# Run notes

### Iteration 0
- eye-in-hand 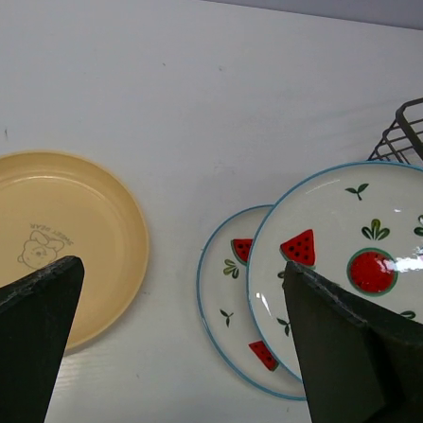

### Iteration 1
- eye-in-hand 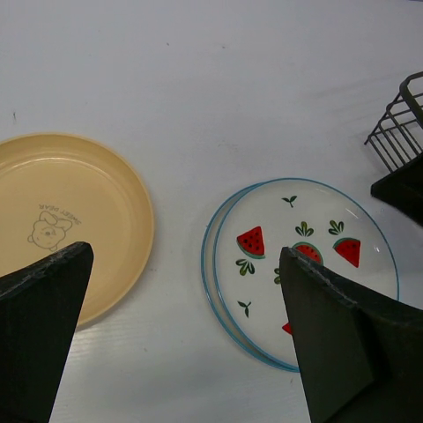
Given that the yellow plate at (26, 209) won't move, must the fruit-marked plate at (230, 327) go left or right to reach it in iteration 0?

Left.

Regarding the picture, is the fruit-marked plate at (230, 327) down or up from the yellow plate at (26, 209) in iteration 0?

Down.

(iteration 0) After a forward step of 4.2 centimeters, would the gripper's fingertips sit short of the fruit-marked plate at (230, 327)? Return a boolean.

True

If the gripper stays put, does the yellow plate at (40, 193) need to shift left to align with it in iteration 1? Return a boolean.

False

